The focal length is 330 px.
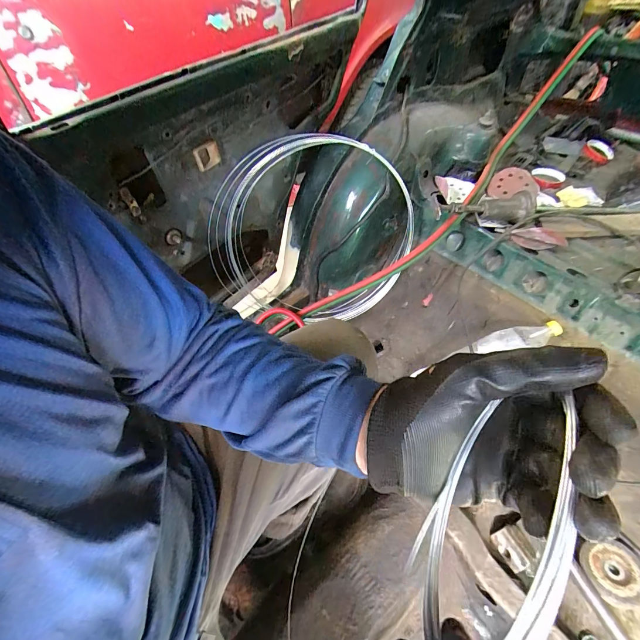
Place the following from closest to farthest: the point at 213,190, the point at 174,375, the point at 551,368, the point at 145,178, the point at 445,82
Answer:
the point at 551,368 < the point at 174,375 < the point at 145,178 < the point at 213,190 < the point at 445,82

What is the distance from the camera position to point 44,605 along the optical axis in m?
0.211

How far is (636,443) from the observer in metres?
0.636

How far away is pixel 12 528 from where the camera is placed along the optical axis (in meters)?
0.184

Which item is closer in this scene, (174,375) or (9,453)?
(9,453)

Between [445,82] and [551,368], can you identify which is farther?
[445,82]

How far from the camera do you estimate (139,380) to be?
1.058 ft

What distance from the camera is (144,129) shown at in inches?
23.54

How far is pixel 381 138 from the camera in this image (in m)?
0.837

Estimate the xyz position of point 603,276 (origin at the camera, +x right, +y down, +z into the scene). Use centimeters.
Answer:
(57.7, -8.8, 68.0)

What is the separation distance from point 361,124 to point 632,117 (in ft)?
2.867

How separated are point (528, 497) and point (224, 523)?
310mm

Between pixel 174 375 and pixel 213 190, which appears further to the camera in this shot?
pixel 213 190

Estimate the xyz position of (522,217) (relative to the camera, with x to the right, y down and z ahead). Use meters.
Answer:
(0.445, -0.226, 0.733)

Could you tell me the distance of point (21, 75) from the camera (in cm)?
111.4

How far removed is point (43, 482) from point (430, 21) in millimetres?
910

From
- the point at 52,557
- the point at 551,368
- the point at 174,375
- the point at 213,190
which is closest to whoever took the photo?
the point at 551,368

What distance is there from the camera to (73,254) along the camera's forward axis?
0.236 metres

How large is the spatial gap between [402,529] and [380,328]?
1.635 ft

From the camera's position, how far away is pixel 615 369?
65.5 cm

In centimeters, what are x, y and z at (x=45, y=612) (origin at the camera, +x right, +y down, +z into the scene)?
(-17.5, 18.6, 21.2)

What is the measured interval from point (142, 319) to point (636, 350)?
82.8 centimetres

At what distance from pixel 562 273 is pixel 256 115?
0.754m
